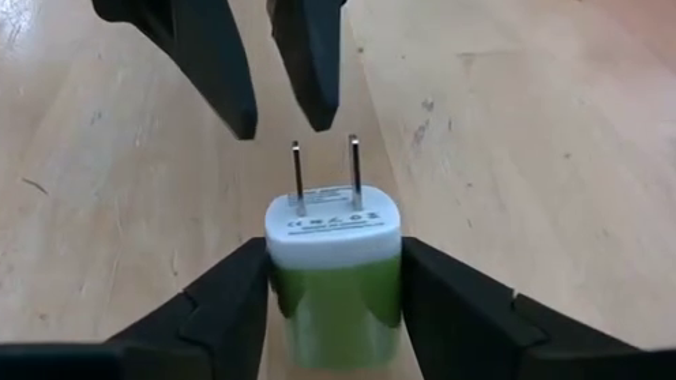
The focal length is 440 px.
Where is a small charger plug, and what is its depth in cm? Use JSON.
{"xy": [334, 278], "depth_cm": 9.1}
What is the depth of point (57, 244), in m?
0.14
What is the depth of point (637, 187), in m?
0.16
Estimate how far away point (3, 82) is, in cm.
20.9
